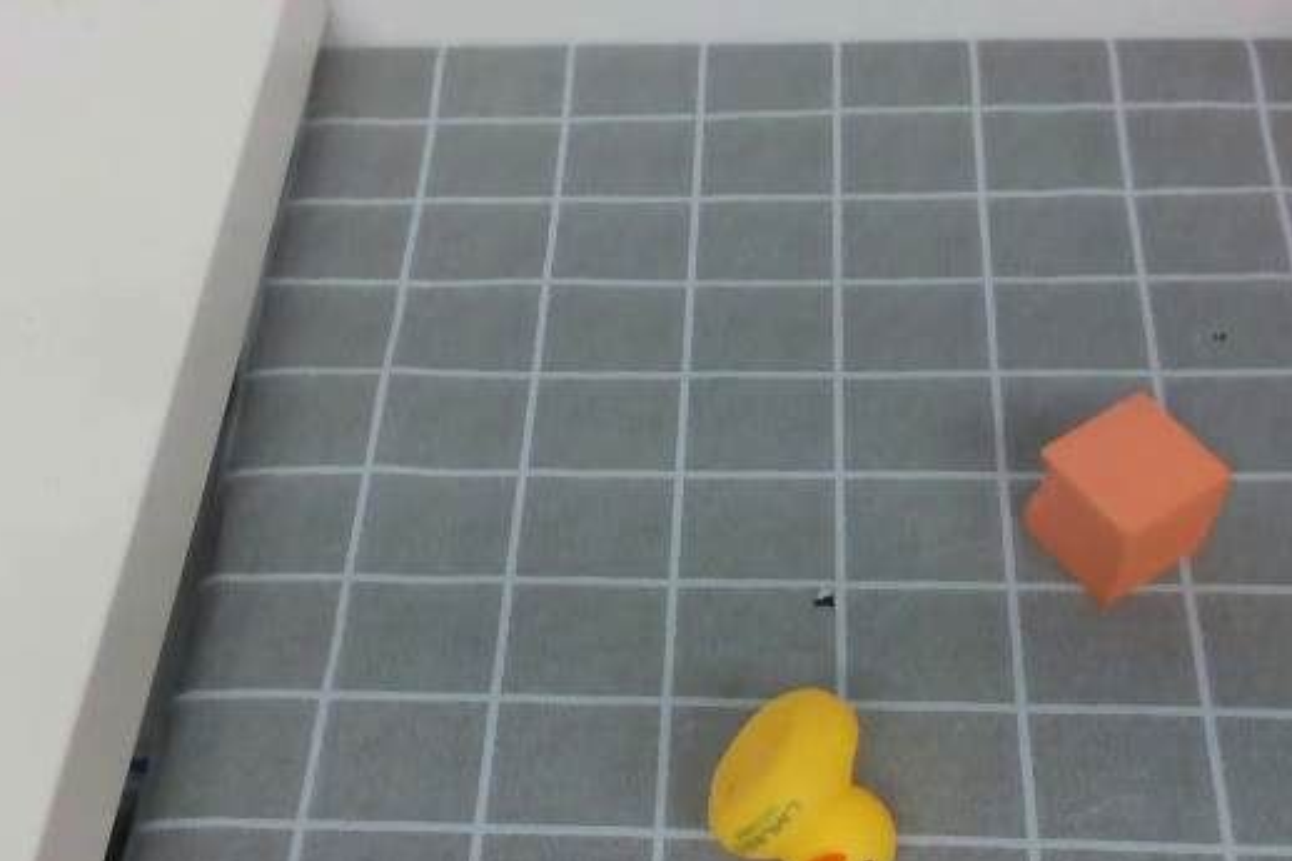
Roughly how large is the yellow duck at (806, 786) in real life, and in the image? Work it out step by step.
Real size ≈ 4.7 cm
Edge pixels: (730, 747), (894, 831)
Apparent size = √((894 - 730)² + (831 - 747)²) = 184 px
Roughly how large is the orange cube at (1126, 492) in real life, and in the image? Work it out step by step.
Real size ≈ 4.9 cm
Edge pixels: (1059, 558), (1188, 434)
Apparent size = √((1188 - 1059)² + (558 - 434)²) = 179 px
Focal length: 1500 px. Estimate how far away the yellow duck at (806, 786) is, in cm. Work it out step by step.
Distance from the camera = focal length × real size / apparent size = 1500 × 4.7 / 184 = 38.3 cm
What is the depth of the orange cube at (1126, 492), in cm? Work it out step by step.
Distance from the camera = focal length × real size / apparent size = 1500 × 4.9 / 179 = 41.1 cm
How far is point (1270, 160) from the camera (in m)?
0.53
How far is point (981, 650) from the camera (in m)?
0.43
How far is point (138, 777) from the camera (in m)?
0.43
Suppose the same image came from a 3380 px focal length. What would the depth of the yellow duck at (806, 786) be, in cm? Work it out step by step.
Distance from the camera = focal length × real size / apparent size = 3380 × 4.7 / 184 = 86.3 cm
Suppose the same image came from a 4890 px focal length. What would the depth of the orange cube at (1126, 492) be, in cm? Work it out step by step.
Distance from the camera = focal length × real size / apparent size = 4890 × 4.9 / 179 = 133.9 cm
